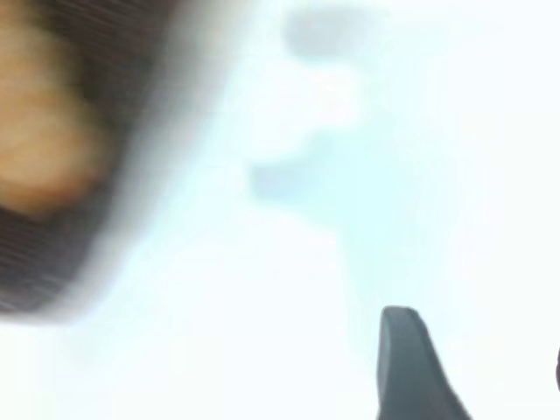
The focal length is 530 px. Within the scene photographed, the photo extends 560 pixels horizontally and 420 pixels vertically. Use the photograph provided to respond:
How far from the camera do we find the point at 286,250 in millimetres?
329

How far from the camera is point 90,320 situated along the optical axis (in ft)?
1.11

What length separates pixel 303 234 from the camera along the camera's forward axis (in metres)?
0.33

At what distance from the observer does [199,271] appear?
0.33 meters

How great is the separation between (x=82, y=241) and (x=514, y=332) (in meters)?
0.28

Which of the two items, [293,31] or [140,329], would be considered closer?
[293,31]

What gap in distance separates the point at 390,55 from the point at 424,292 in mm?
148

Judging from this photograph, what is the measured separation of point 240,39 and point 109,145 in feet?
0.31

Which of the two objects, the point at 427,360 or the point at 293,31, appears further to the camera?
the point at 293,31

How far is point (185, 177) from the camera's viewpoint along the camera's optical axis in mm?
314

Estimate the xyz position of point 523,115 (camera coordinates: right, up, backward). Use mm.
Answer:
(142, 57, -307)

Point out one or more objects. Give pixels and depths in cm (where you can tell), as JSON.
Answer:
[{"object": "basket", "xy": [52, 262], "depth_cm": 32.6}, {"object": "bread", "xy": [44, 131]}]

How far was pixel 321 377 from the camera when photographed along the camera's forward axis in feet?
1.17

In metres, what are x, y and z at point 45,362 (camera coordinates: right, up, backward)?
(-0.147, -0.095, -0.345)

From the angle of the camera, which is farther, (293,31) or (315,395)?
(315,395)

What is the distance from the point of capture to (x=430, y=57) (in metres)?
0.30

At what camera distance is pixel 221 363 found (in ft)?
1.15

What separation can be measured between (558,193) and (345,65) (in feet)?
0.49
